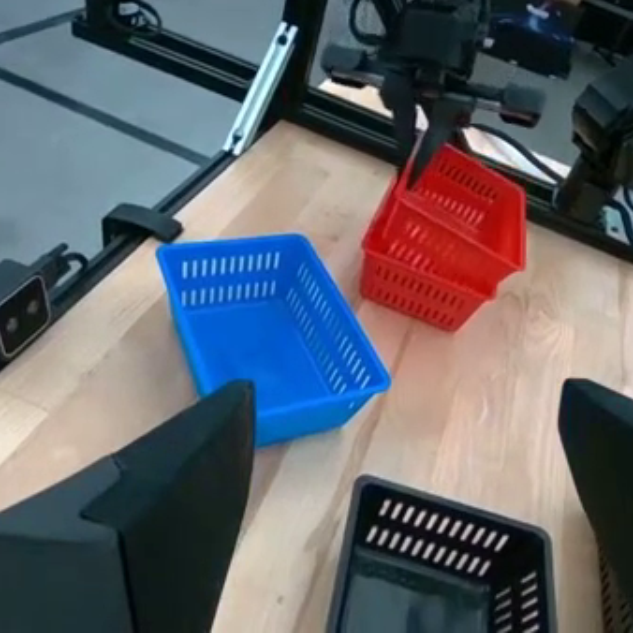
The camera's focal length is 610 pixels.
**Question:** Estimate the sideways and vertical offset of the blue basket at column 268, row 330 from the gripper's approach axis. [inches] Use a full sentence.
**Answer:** The sideways and vertical offset from the gripper's axis to the blue basket at column 268, row 330 is 2.8 inches to the left and 4.9 inches down.

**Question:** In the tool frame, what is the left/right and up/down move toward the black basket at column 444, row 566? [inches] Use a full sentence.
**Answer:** In the tool frame, pointing the fingers straight at the black basket at column 444, row 566 calls for a shift of 1.7 inches to the right and 8.3 inches down.

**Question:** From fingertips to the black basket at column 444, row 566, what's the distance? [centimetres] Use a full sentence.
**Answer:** From the end effector fingertips to the black basket at column 444, row 566 it is 27.8 centimetres.

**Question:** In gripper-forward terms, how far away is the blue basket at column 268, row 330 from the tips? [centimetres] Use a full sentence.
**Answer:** Depth-wise, along the approach, the blue basket at column 268, row 330 lies in front of the fingers by 32.3 centimetres.

